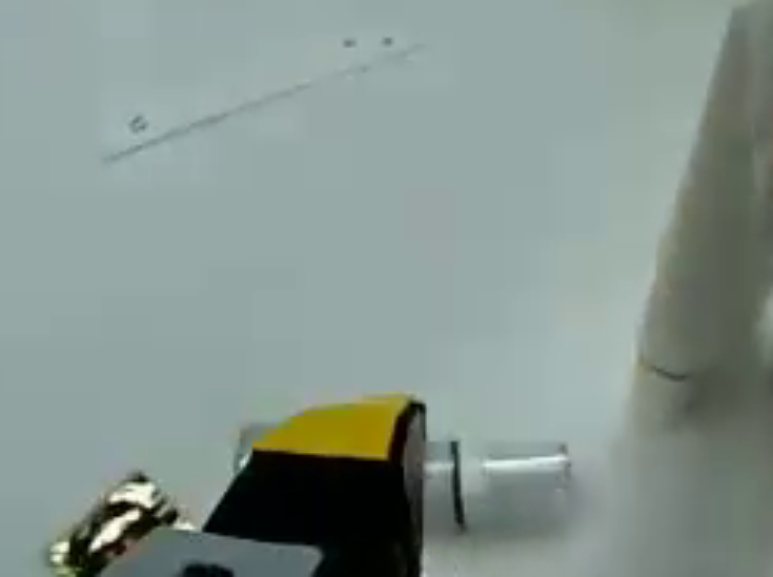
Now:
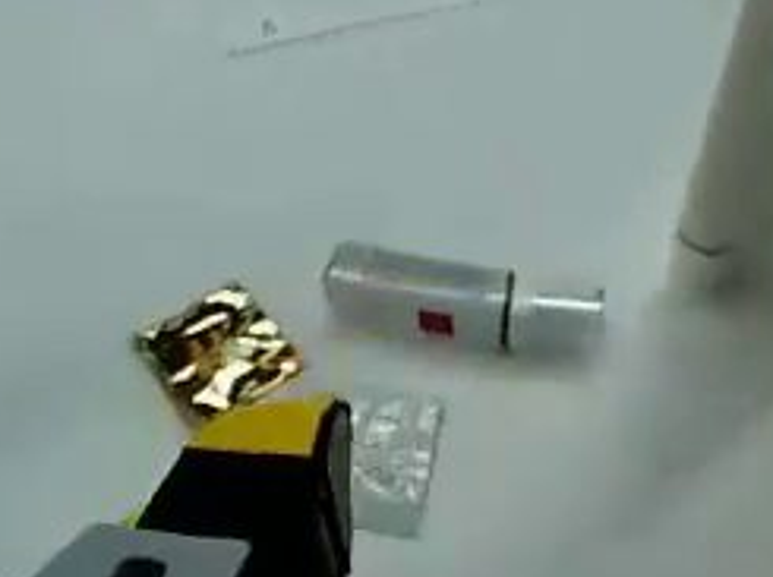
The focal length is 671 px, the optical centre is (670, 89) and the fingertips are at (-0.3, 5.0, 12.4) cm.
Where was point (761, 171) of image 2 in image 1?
[735, 276]
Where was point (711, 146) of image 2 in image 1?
[677, 259]
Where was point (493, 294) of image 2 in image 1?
[438, 463]
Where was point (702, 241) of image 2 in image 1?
[673, 367]
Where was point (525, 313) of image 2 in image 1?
[478, 485]
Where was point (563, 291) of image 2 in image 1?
[517, 451]
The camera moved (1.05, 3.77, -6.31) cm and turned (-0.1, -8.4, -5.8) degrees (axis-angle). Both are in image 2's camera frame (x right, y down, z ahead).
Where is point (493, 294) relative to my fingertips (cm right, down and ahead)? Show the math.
In image 1: (438, 463)
Lens distortion: too large to triangulate
Depth ~ 26.5 cm
Right of the camera ~ -7.4 cm
Down from the camera ~ 8.6 cm
From the fingertips = (right, down, depth) - fingertips = (-7.4, 8.6, 26.5) - (-0.3, 5.0, 12.4) = (-7.1, 3.6, 14.1) cm
Would closing now pinch that exact spot? no
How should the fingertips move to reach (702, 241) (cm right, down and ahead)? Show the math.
In image 1: (673, 367)
Lens distortion: too large to triangulate
Depth ~ 31.3 cm
Right of the camera = (x - centre x) * depth / focal length = (702 - 670) * 31.3 / 671 = 1.5 cm
Down from the camera = (y - centre y) * depth / focal length = (241 - 89) * 31.3 / 671 = 7.1 cm
From the fingertips = (right, down, depth) - fingertips = (1.5, 7.1, 31.3) - (-0.3, 5.0, 12.4) = (1.8, 2.1, 18.9) cm
Would closing now pinch that exact spot? no
